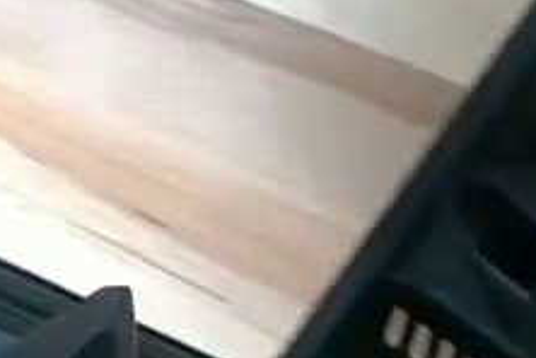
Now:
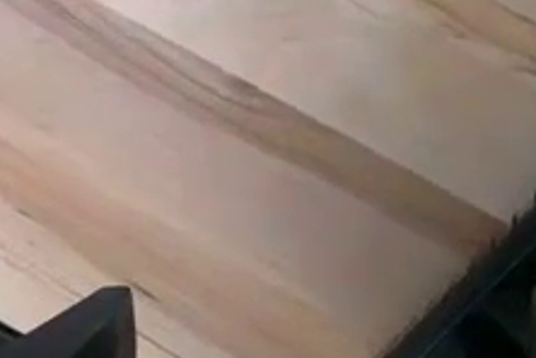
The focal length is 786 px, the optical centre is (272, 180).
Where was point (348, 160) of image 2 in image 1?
[338, 59]
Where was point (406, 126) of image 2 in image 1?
[391, 15]
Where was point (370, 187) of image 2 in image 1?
[363, 84]
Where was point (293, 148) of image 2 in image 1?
[281, 54]
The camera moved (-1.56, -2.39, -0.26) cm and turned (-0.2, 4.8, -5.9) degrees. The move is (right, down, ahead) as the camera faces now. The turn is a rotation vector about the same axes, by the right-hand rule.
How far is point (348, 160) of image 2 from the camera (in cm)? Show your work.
In image 1: (338, 59)
Lens distortion: small
Without the rotation = (338, 59) rotated by (0.2, -4.8, 5.9) degrees = (284, 61)
Parallax in y = 61 - 160 = -99 px
Pixels from centre = 61 - 180 = -119 px
Depth = (focal length * move down - pixels from centre * move ahead) / parallax = (786 * (-2.39) - (-119) * (-0.26)) / (-99) = (-1878.54 - 30.94) / (-99) = -1909.48 / (-99) = 19.3 cm
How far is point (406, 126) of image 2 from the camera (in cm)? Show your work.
In image 1: (391, 15)
Lens distortion: small
Without the rotation = (391, 15) rotated by (0.2, -4.8, 5.9) degrees = (341, 23)
Parallax in y = 23 - 126 = -103 px
Pixels from centre = 23 - 180 = -157 px
Depth = (focal length * move down - pixels from centre * move ahead) / parallax = (786 * (-2.39) - (-157) * (-0.26)) / (-103) = (-1878.54 - 40.82) / (-103) = -1919.36 / (-103) = 18.6 cm
